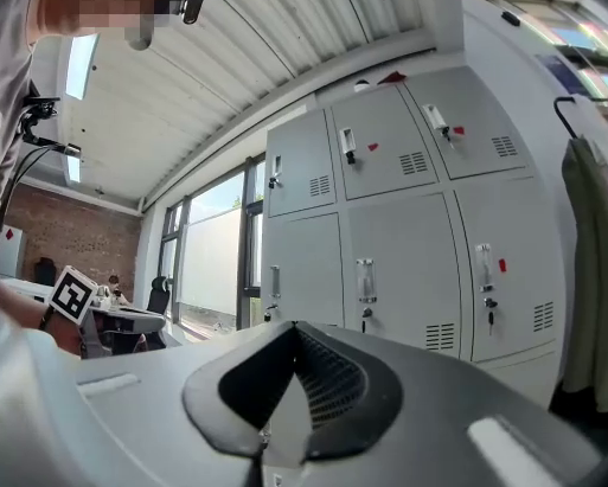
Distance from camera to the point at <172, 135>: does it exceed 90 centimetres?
yes
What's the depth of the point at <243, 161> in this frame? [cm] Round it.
about 206 centimetres
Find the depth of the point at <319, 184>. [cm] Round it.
about 57 centimetres
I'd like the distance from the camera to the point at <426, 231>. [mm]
about 402 millimetres
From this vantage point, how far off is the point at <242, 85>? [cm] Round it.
about 129 centimetres
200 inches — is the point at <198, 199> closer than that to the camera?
yes
